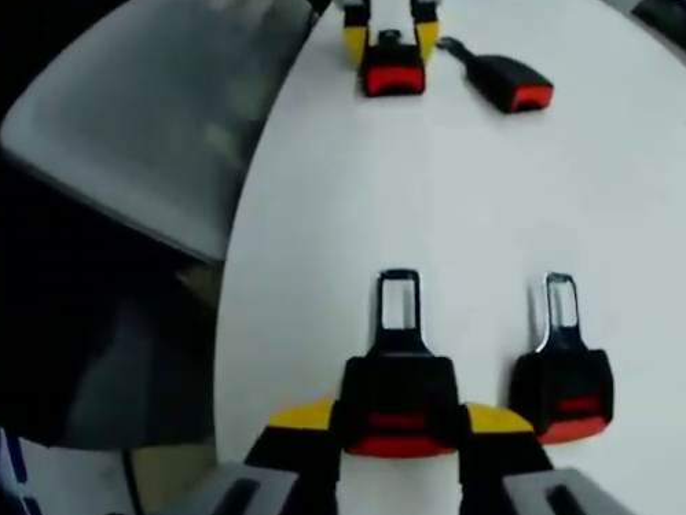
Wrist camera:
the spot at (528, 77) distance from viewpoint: 16.1 cm
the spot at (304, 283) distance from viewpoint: 15.9 cm
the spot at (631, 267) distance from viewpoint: 11.9 cm
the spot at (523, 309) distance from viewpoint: 12.8 cm
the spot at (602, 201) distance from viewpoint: 14.2 cm
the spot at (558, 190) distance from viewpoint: 15.2 cm
